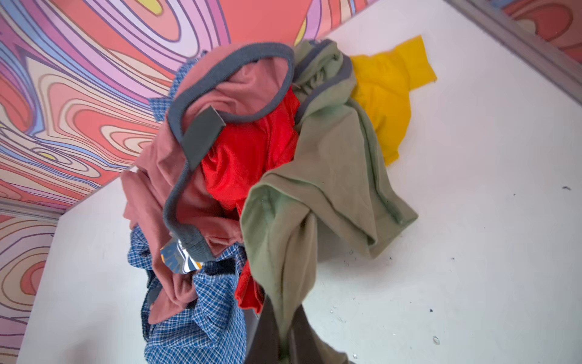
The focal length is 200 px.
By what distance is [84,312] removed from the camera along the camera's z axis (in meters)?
0.444

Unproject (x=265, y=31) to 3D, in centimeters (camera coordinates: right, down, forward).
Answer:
(-2.8, -27.6, 40.2)

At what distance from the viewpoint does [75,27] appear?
343 millimetres

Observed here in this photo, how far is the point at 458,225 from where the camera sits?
209mm

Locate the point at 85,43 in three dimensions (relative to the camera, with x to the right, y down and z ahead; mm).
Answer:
(-347, -230, 363)

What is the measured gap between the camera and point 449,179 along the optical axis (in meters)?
0.226

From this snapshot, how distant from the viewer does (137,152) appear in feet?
1.884

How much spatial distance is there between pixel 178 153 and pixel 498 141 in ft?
1.102

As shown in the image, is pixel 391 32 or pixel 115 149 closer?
pixel 391 32

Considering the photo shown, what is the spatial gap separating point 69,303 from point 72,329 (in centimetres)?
7.0

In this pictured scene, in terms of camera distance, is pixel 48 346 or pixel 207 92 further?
pixel 48 346

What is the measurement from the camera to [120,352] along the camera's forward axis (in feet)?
1.178

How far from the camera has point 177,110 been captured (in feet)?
0.617

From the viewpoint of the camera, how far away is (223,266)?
0.265 meters

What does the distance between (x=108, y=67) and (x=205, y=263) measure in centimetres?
41.4

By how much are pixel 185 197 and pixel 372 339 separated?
236 millimetres

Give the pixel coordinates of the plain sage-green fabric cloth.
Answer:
(317, 195)

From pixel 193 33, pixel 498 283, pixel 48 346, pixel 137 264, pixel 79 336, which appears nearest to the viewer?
pixel 498 283
